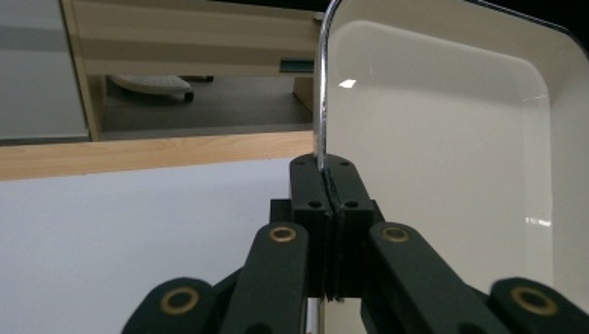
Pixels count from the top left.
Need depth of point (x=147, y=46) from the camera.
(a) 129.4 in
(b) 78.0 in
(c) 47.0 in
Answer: c
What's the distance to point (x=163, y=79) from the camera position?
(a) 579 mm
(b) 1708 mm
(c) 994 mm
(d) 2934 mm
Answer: b
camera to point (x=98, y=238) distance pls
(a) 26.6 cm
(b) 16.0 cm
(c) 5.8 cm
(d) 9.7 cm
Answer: a
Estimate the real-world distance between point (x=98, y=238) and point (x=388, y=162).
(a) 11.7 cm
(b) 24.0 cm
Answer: b
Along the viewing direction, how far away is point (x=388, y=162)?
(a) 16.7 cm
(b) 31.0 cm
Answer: a
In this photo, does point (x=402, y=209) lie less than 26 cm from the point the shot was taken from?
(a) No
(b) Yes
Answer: b
